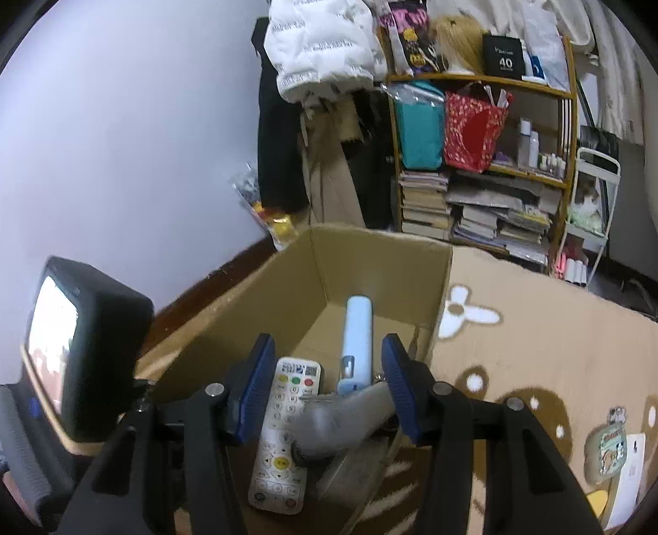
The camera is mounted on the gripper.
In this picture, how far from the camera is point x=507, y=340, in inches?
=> 8.8 inches.
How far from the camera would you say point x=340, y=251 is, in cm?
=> 25.5 centimetres.
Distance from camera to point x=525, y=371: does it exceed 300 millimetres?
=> No.
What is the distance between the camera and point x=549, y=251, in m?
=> 0.728 metres.
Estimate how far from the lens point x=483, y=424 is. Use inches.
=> 2.3 inches.
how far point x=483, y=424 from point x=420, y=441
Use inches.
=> 0.9 inches.
